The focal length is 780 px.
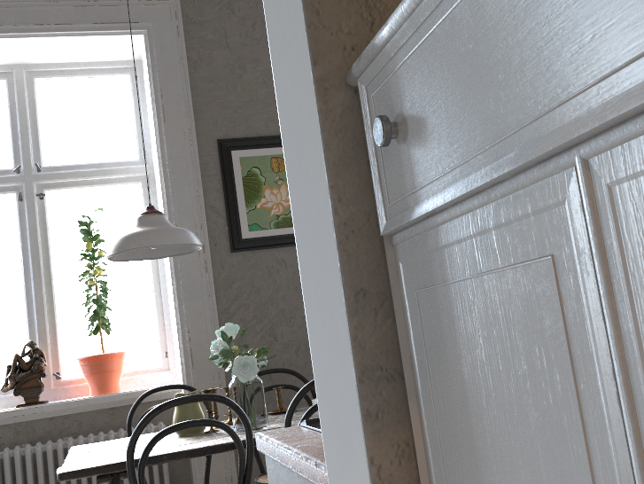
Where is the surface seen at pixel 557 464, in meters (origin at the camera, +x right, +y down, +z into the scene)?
(0.15, 0.14, 0.50)

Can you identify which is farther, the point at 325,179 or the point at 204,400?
the point at 204,400

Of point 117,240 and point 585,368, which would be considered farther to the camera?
point 117,240

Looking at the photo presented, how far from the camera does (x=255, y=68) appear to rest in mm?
4349

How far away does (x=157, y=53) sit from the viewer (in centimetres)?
419

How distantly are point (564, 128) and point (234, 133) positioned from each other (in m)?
3.91

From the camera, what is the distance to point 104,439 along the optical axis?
4.00 metres

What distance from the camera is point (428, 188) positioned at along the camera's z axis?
64 centimetres

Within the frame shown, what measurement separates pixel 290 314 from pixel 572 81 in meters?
3.80

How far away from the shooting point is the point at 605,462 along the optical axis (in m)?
0.45

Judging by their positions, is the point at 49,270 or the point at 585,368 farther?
the point at 49,270

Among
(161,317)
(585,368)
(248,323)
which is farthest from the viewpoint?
(161,317)

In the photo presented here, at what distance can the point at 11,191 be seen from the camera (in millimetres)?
4315

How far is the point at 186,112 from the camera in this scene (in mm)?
4183

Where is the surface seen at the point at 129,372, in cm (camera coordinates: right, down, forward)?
(-105, 71, 432)

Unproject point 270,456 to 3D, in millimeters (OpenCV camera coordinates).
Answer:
(-97, 404, 1497)

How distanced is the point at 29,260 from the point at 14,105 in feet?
2.88

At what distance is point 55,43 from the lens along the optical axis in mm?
4187

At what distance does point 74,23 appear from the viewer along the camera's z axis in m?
4.11

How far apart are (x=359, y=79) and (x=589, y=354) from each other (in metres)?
0.40

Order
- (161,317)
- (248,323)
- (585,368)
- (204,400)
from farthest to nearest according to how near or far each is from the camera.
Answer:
1. (161,317)
2. (248,323)
3. (204,400)
4. (585,368)

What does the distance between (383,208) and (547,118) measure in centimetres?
30

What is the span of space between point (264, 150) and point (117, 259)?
1.32 metres
